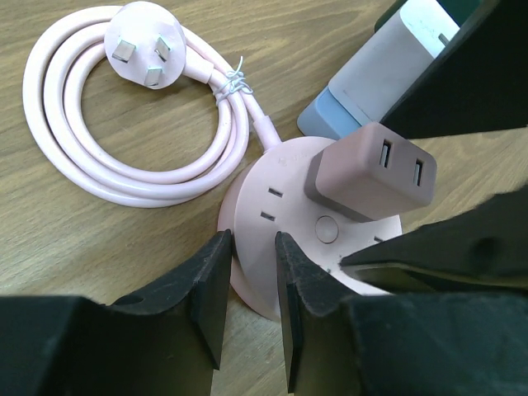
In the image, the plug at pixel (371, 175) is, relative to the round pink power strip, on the right.
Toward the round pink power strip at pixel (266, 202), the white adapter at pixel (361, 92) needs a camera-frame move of 5.2 centimetres left, 6.0 centimetres down and 1.7 centimetres back.
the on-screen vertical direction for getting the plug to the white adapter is up
